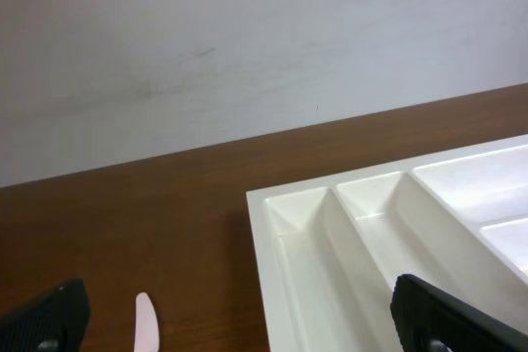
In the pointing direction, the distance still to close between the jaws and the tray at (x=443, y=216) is 16.9 centimeters.
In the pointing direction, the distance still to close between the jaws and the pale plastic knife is 12.0 centimeters.
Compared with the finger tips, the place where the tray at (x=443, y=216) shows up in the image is higher.
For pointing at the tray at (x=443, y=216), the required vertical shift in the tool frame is down.
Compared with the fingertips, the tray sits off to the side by 17.8 centimeters right.
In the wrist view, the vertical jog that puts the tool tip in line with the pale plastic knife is 17.7 centimeters down.
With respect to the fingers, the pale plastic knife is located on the left.
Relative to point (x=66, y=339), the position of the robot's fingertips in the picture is higher.
